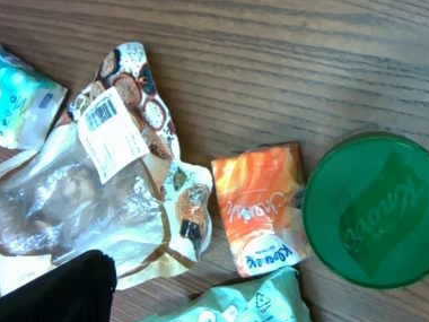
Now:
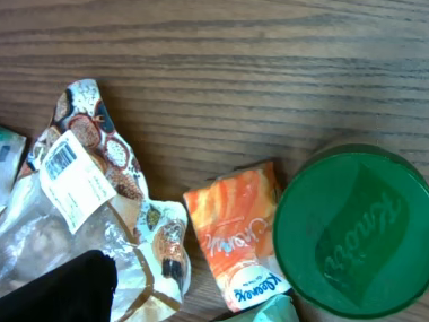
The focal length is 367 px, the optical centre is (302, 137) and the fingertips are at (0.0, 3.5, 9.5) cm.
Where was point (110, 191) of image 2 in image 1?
[143, 148]
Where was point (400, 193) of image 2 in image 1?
[423, 179]
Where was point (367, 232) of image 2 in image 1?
[389, 210]
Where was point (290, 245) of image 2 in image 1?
[317, 214]
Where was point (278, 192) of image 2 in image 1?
[299, 171]
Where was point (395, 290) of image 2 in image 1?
[407, 266]
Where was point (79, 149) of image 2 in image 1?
[120, 106]
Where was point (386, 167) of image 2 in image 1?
[414, 154]
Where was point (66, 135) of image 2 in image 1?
[109, 90]
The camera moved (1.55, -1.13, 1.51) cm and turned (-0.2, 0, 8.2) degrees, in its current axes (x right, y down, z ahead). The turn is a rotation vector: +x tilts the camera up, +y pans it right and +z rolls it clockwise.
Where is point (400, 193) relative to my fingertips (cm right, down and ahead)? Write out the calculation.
In image 1: (423, 179)
Lens distortion: small
With the camera's turn undone = (423, 179) rotated by (0.2, 0, -8.2) degrees = (428, 160)
Shift in y = 160 - 193 = -33 px
Pixels from centre = 160 - 137 = 23 px
Depth = (focal length * move down - pixels from centre * move ahead) / shift = (367 * (-1.13) - 23 * 1.51) / (-33) = (-414.71 - 34.73) / (-33) = -449.44 / (-33) = 13.6 cm
Right of the camera = (x - centre x) * depth / focal length = (400 - 302) * 13.6 / 367 = 3.6 cm
Down from the camera = (y - centre y) * depth / focal length = (193 - 137) * 13.6 / 367 = 2.1 cm
From the fingertips = (right, down, depth) - fingertips = (3.6, 2.1, 13.6) - (0.0, 3.5, 9.5) = (3.6, -1.4, 4.1) cm
Would the fingertips close on that exact spot? no
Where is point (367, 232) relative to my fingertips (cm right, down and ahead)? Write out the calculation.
In image 1: (389, 210)
Lens distortion: small
With the camera's turn undone = (389, 210) rotated by (0.2, 0, -8.2) degrees = (398, 196)
Shift in y = 196 - 232 = -36 px
Pixels from centre = 196 - 137 = 59 px
Depth = (focal length * move down - pixels from centre * move ahead) / shift = (367 * (-1.13) - 59 * 1.51) / (-36) = (-414.71 - 89.09) / (-36) = -503.8 / (-36) = 14.0 cm
Right of the camera = (x - centre x) * depth / focal length = (367 - 302) * 14.0 / 367 = 2.5 cm
Down from the camera = (y - centre y) * depth / focal length = (232 - 137) * 14.0 / 367 = 3.6 cm
From the fingertips = (right, down, depth) - fingertips = (2.5, 3.6, 14.0) - (0.0, 3.5, 9.5) = (2.5, 0.1, 4.5) cm
Would the fingertips close on that exact spot? no
